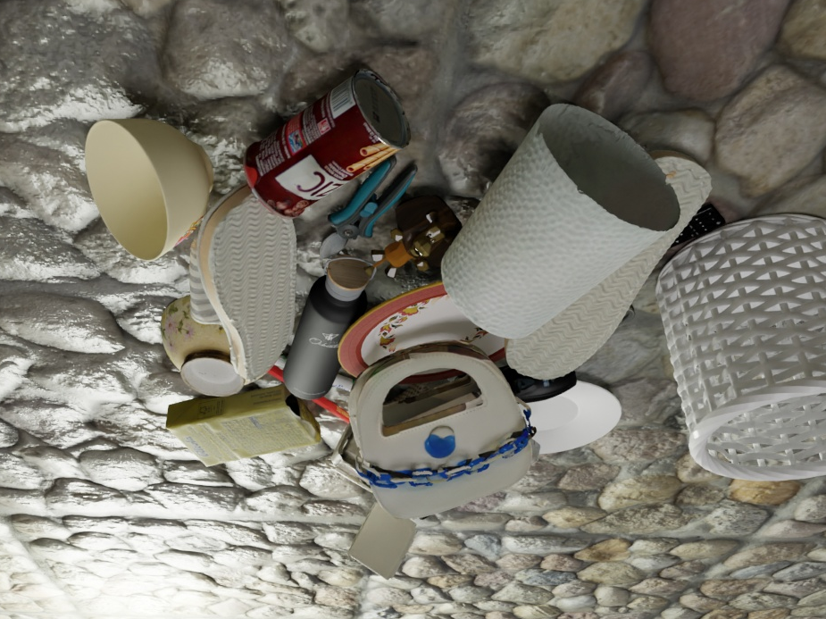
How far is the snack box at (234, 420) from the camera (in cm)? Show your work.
Opposite edges: (175, 436), (309, 410)
True size ≈ 18.2 cm
Apparent size = √((309 − 175)² + (436 − 410)²) = 136 px
Focal length ≈ 820 px
Depth = focal length × true size ÷ apparent size = 820 × 18.2 ÷ 136 = 109.7 cm
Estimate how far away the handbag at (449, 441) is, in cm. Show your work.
Opposite edges: (338, 446), (537, 446)
True size ≈ 21.7 cm
Apparent size = 537 − 338 = 199 px
Depth = focal length × true size ÷ apparent size = 820 × 21.7 ÷ 199 = 89.4 cm
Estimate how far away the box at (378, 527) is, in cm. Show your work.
Opposite edges: (348, 426), (388, 578)
True size ≈ 19.6 cm
Apparent size = √((388 − 348)² + (578 − 426)²) = 157 px
Depth = focal length × true size ÷ apparent size = 820 × 19.6 ÷ 157 = 102.4 cm
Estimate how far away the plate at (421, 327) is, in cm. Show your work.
Opposite edges: (338, 356), (505, 339)
True size ≈ 17.8 cm
Apparent size = √((505 − 338)² + (356 − 339)²) = 168 px
Depth = focal length × true size ÷ apparent size = 820 × 17.8 ÷ 168 = 86.9 cm
